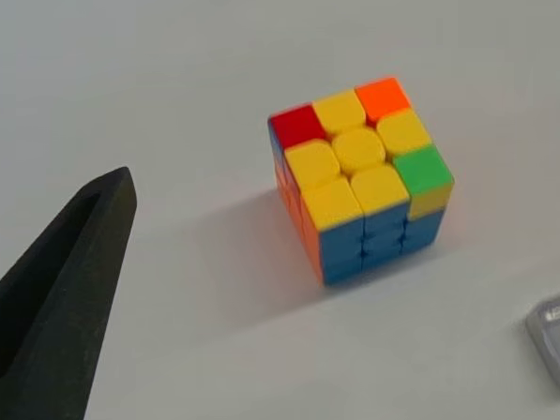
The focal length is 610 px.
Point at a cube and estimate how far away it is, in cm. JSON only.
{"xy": [364, 180], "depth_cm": 22.5}
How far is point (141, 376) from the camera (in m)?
0.249
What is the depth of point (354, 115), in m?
0.239
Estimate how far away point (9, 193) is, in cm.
29.3
